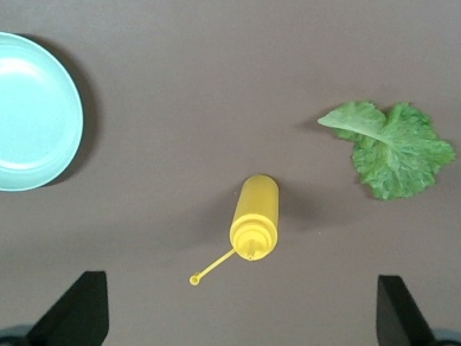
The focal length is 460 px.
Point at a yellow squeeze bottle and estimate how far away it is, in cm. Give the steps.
Pixel: (256, 216)
Endpoints: (230, 229), (270, 252)
Size in pixels = √((270 − 230)² + (252 − 229)²) = 46 px
True size ≈ 4.6 cm
Depth = focal length × true size ÷ size in pixels = 460 × 4.6 ÷ 46 = 46.0 cm
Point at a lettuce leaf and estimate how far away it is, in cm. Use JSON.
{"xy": [392, 147], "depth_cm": 55.2}
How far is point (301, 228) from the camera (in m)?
0.60
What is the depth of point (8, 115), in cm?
57.6
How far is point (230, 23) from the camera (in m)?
0.55
